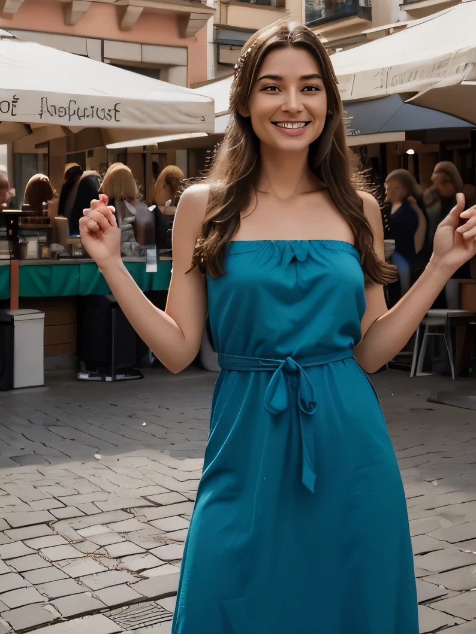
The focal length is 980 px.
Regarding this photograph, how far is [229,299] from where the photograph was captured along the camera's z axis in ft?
7.32

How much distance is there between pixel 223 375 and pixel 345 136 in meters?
0.69

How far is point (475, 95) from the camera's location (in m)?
9.43

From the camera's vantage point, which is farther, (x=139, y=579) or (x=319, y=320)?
(x=139, y=579)

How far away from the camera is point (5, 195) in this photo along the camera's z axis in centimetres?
924

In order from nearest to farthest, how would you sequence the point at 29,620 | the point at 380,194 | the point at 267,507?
the point at 267,507, the point at 29,620, the point at 380,194

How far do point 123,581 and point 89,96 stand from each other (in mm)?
5306

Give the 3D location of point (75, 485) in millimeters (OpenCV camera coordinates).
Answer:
(-913, 950, 5548)

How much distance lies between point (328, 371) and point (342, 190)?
50 centimetres

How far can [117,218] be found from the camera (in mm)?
9384

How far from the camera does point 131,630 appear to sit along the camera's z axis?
3.62m

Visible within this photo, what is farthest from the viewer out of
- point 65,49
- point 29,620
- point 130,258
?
point 65,49

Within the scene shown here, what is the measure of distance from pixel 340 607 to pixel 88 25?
58.1ft

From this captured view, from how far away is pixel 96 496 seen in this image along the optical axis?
5351mm

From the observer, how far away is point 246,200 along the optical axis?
2365mm

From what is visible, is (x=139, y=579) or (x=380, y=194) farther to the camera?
(x=380, y=194)

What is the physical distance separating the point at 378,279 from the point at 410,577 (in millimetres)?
703

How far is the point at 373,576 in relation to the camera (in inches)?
84.9

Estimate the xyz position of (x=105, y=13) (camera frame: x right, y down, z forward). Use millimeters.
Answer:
(-2552, -5865, 18632)

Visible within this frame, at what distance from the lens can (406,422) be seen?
7291mm

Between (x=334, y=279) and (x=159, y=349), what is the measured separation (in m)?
0.45

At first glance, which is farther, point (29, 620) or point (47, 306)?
point (47, 306)

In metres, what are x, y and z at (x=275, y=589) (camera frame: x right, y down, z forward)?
(0.08, 0.58, 2.13)
